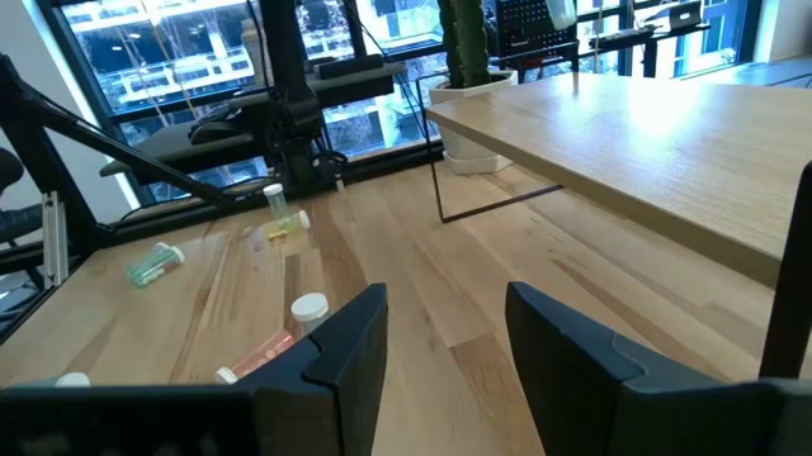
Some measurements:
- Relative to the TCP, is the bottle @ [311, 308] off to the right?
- no
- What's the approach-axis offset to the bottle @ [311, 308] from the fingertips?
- 0.164 meters in the pointing direction.
